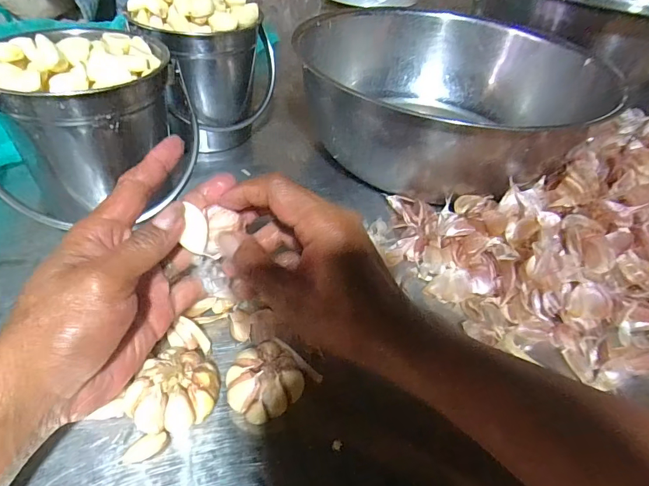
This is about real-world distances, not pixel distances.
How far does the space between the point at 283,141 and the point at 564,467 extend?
41.9 centimetres

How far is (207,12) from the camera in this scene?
0.37 metres

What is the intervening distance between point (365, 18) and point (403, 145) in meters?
0.23

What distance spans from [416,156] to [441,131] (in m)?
0.03

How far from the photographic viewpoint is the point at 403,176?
1.347 ft

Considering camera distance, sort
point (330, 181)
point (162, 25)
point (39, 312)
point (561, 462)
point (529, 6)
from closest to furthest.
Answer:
point (39, 312) → point (561, 462) → point (162, 25) → point (330, 181) → point (529, 6)

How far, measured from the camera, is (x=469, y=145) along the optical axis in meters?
0.37

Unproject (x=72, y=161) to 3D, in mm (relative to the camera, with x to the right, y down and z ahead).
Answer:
(-198, -64, 315)

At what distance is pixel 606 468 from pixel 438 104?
44.8 centimetres

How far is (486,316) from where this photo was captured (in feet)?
1.05

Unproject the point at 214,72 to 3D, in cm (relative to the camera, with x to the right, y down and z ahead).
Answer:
(-11.5, -17.8, 42.2)

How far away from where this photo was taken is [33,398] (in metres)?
0.18

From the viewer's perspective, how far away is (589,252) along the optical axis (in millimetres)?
302

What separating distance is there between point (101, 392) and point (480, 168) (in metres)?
0.34

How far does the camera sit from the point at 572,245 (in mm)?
315

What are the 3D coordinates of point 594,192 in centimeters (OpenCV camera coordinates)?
(24.5, -4.6, 37.6)

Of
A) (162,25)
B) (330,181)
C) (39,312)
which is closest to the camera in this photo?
(39,312)

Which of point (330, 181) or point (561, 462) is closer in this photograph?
point (561, 462)

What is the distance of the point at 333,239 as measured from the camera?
0.723 ft

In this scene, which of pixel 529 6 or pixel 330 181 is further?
pixel 529 6

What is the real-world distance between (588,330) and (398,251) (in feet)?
0.51

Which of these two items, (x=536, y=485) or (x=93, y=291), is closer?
(x=93, y=291)

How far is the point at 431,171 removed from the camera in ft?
1.30
